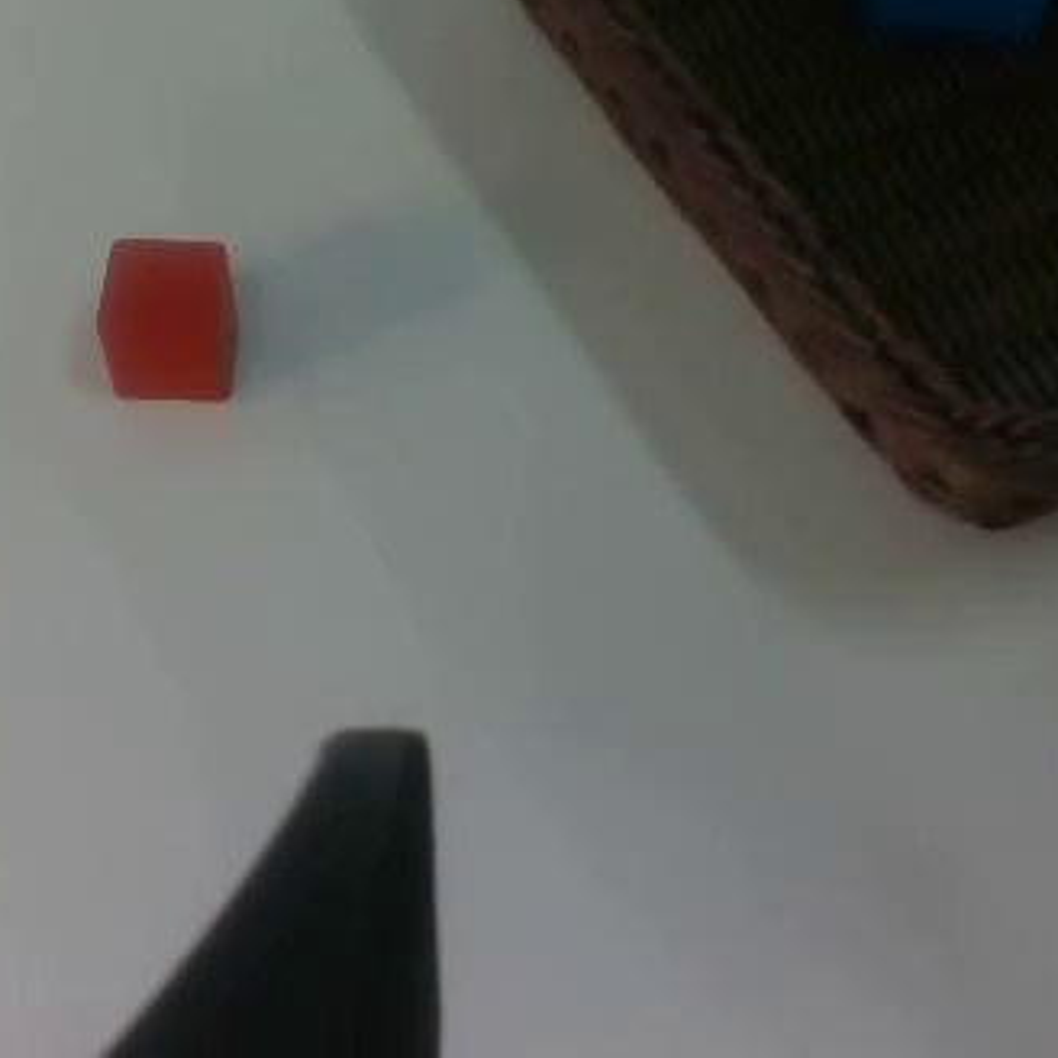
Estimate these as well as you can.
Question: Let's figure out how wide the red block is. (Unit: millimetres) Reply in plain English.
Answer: Something like 31 mm.

